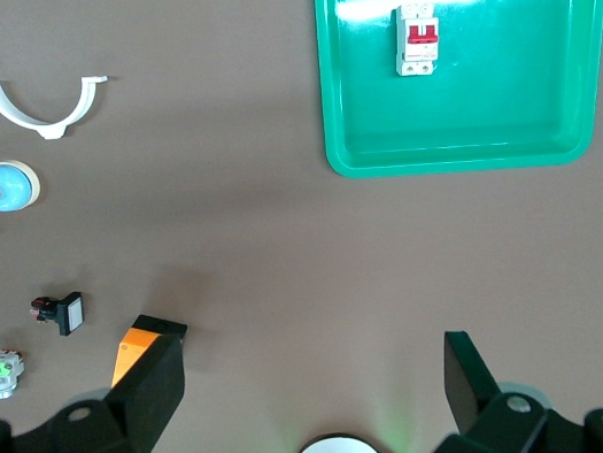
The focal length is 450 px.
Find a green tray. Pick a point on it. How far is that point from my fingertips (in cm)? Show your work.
Where the fingertips would meet: pixel (313, 340), depth ≈ 16.4 cm
Green tray: pixel (507, 99), depth ≈ 56.2 cm
Ahead = object depth - fingertip depth = 56.2 - 16.4 = 39.8 cm
Right of the fingertips ≈ 21.9 cm
Down from the fingertips ≈ -16.0 cm
Straight-line distance = √(ahead² + right² + down²) = √(39.8² + 21.9² + (-16.0)²) = 48.2 cm
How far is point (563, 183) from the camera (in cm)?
59.6
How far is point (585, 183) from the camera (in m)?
0.597
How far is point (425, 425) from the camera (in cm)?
70.4
